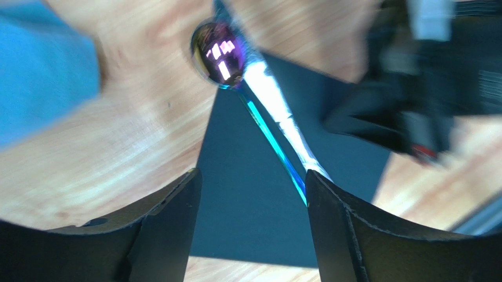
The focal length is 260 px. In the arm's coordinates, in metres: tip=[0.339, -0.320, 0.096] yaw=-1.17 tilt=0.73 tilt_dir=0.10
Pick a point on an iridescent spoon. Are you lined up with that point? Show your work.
Iridescent spoon: pixel (219, 54)
Going straight down, the gripper lands at: (230, 148)
Error right in the image ~ -0.013 m
Error up in the image ~ 0.074 m
Image right, in the arm's axes = (cos(yaw), sin(yaw)) = (cos(-1.17), sin(-1.17)) = (0.390, -0.921)
Image up, in the arm's axes = (-sin(yaw), cos(yaw)) = (0.921, 0.390)
Move = error right * image right + error up * image up = -0.013 * (0.390, -0.921) + 0.074 * (0.921, 0.390) = (0.063, 0.041) m
New position = tip + move = (0.339, -0.320) + (0.063, 0.041) = (0.402, -0.279) m
Length of the move = sqrt(0.063**2 + 0.041**2) = 0.075 m
Lined up (within 0.02 m)? 0.075 >= 0.02, so no
